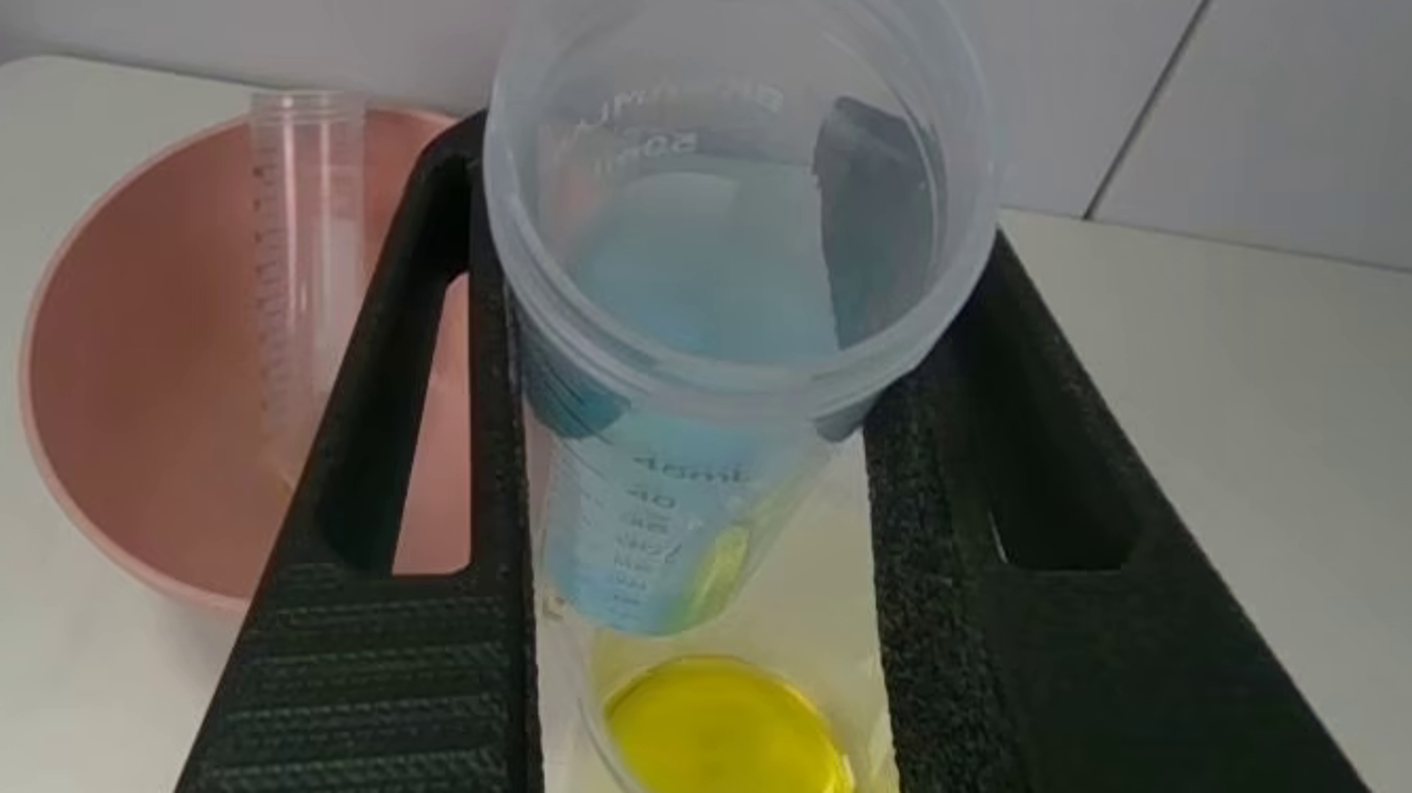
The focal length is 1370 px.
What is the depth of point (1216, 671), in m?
0.07
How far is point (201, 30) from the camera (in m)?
0.48
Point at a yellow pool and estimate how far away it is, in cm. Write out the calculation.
Position in the image: (729, 743)
Edge pixels: (607, 725), (839, 743)
Apparent size = √((839 − 607)² + (743 − 725)²) = 233 px
True size ≈ 6.1 cm
Depth = focal length × true size ÷ apparent size = 1370 × 6.1 ÷ 233 = 35.9 cm
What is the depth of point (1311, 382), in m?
0.43
